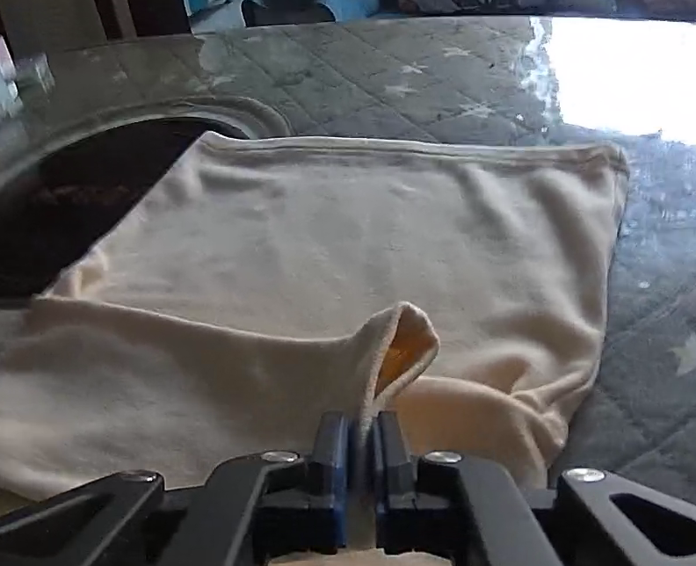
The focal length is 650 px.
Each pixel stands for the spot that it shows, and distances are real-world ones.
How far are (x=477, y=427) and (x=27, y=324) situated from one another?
215 millimetres

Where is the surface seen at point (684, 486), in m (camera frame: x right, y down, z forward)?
(0.113, 0.069, 0.193)

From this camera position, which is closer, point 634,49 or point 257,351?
point 257,351

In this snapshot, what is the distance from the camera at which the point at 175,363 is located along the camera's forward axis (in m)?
0.258

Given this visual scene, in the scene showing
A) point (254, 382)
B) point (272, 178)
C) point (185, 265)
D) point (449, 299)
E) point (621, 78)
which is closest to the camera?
point (254, 382)

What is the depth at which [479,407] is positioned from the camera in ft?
0.669

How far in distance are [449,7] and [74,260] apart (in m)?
1.468

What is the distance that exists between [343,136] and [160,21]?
249.0 centimetres

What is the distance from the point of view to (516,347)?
0.245 metres

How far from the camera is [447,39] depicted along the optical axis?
21.84 inches

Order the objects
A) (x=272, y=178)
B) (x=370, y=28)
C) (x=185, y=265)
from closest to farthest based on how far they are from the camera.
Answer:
(x=185, y=265) → (x=272, y=178) → (x=370, y=28)

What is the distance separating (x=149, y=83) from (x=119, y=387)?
43.0cm

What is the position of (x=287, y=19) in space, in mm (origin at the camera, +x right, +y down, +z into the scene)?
(-139, -600, 1405)

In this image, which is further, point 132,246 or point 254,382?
point 132,246

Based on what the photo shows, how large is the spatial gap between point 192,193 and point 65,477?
0.725 ft

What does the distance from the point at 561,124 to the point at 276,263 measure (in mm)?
213

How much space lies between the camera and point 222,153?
1.416ft

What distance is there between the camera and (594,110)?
40.9 centimetres

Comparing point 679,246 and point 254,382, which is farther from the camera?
point 679,246

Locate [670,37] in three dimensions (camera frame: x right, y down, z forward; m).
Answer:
(0.289, -0.220, 0.506)

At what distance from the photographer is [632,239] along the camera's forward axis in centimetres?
29.9

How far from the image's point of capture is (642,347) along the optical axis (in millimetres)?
245

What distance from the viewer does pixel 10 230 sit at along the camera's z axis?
42.1 cm
